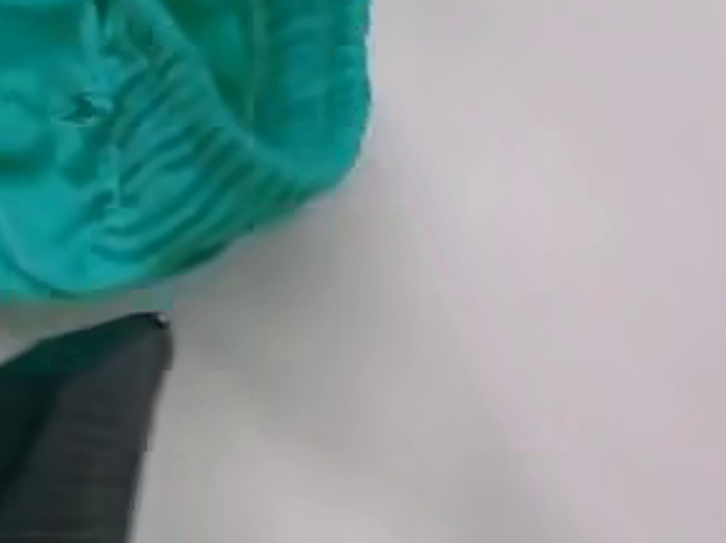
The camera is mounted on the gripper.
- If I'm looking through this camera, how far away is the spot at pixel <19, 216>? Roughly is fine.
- Roughly 16cm from the viewpoint.
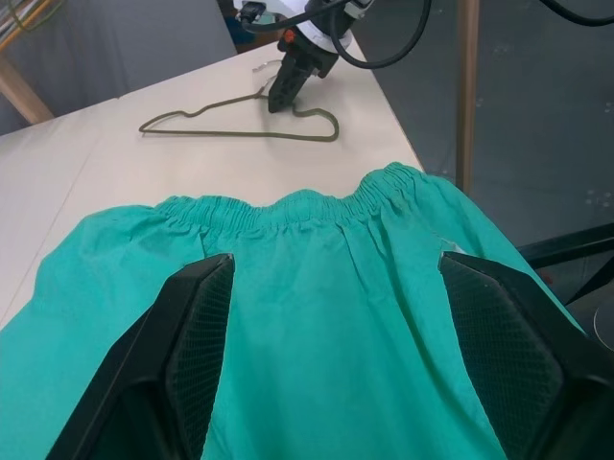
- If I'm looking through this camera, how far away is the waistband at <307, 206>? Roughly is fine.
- Roughly 28cm from the viewpoint.
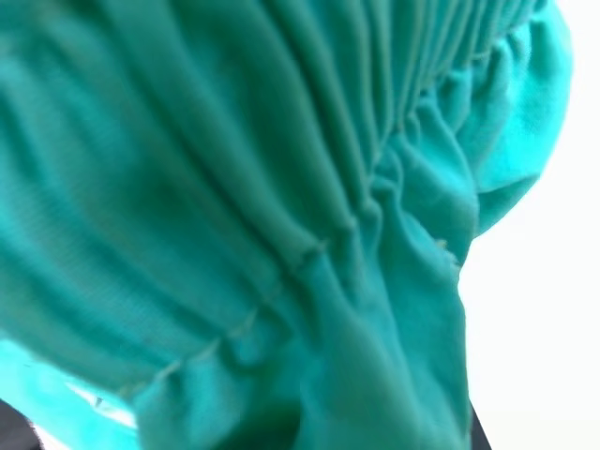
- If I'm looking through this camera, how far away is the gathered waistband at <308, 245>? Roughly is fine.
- Roughly 8cm from the viewpoint.
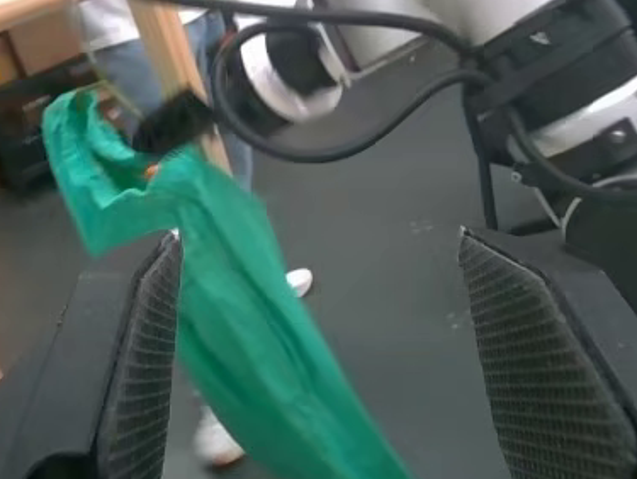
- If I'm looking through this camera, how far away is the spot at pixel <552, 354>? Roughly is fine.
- Roughly 8cm from the viewpoint.
